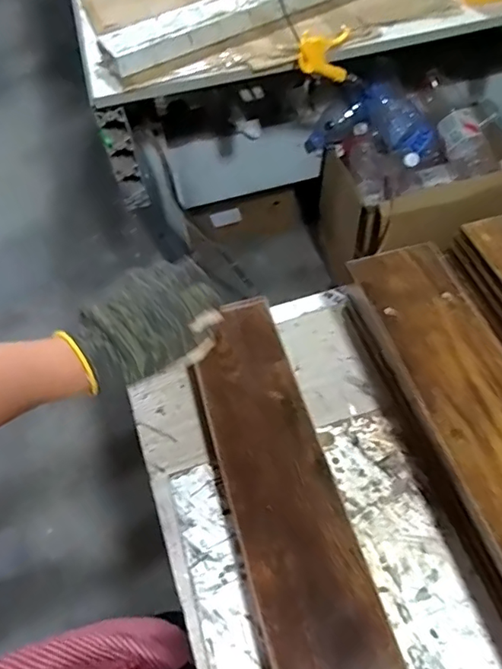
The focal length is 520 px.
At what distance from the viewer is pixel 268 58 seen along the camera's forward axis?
92.0 cm

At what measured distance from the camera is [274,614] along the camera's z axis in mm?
360

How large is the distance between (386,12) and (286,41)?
200 mm

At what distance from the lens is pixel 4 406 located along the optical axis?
1.249 feet

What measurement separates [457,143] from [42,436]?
1363 millimetres

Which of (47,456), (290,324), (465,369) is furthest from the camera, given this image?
(47,456)

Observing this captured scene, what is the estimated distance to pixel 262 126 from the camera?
1.425m

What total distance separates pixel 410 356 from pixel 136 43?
778 millimetres

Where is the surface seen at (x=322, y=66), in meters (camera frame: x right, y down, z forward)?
(0.123, -0.462, 0.889)

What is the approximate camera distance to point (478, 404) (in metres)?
0.402

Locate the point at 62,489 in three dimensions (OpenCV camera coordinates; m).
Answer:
(-0.518, 0.426, 1.420)

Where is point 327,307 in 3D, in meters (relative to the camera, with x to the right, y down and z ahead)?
(0.085, -0.030, 0.575)

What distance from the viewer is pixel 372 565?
0.409 meters

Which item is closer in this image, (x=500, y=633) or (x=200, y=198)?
(x=500, y=633)

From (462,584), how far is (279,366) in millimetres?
228

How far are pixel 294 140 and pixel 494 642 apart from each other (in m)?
1.363

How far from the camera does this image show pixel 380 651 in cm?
34.6

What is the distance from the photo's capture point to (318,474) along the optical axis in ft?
1.366

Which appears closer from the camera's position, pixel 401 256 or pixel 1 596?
pixel 401 256

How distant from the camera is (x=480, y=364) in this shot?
420 millimetres

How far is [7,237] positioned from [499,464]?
223.7cm

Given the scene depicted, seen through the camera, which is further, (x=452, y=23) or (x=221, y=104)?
(x=221, y=104)

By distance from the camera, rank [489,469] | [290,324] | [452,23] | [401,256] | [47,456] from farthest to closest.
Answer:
[47,456]
[452,23]
[290,324]
[401,256]
[489,469]
